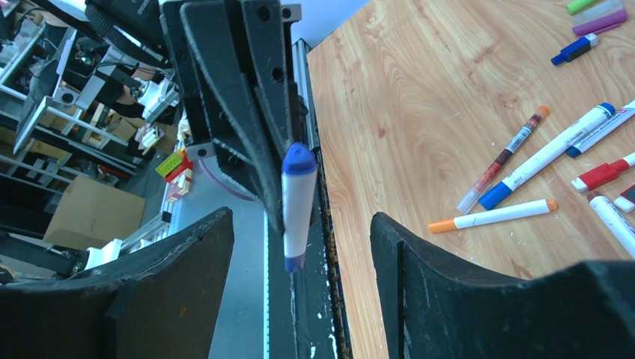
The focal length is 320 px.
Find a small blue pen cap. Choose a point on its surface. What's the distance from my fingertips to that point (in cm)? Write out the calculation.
Where the fingertips would meet: at (301, 216), depth ≈ 14.9 cm
Small blue pen cap: at (499, 192), depth ≈ 32.6 cm
Forward = object depth - fingertip depth = 32.6 - 14.9 = 17.7 cm
Right of the fingertips ≈ 19.5 cm
Down from the fingertips ≈ -0.3 cm
Total distance = sqrt(forward^2 + right^2 + down^2) = sqrt(17.7^2 + 19.5^2 + (-0.3)^2) = 26.3 cm
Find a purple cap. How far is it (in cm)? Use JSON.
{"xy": [607, 22], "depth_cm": 33.1}
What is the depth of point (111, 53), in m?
0.77
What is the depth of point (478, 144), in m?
0.38
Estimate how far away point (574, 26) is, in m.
0.35
